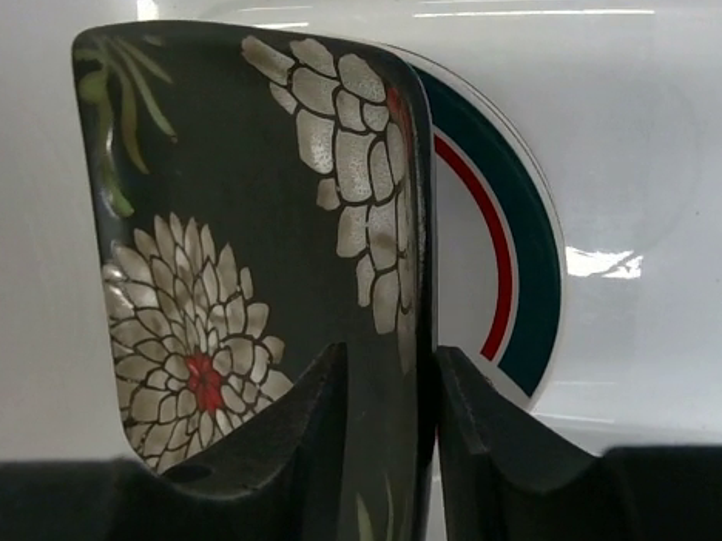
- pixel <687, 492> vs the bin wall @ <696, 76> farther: bin wall @ <696, 76>
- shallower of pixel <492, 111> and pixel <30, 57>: pixel <492, 111>
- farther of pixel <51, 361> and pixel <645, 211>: pixel <51, 361>
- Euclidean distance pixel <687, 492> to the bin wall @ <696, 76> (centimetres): 25.3
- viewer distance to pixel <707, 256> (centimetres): 25.8
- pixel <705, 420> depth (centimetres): 28.2
